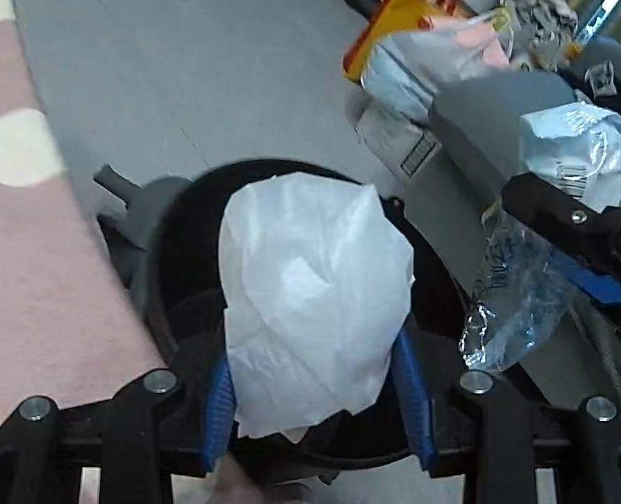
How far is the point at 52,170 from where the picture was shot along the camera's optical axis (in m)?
0.23

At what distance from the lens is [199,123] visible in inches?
34.50

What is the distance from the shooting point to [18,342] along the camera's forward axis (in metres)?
0.17

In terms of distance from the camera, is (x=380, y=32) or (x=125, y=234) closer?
(x=125, y=234)

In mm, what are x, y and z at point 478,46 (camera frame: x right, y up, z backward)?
(361, 432, -784)

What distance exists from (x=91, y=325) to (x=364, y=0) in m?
1.79

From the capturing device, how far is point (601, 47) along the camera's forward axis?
3.022 ft

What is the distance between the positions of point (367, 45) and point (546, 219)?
116.0cm

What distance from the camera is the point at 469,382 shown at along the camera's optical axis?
0.08m

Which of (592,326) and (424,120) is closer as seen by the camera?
(592,326)

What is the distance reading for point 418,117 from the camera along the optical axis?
0.91 metres

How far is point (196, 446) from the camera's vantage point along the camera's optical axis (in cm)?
7.0

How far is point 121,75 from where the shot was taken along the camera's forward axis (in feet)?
2.82

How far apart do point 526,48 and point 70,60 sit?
3.923ft

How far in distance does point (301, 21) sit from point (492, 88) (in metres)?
0.90

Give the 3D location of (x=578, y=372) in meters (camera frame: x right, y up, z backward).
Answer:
(0.470, -0.230, -0.631)

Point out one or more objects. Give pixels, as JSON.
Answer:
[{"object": "black trash bin", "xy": [190, 249]}]

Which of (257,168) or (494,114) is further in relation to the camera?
(494,114)
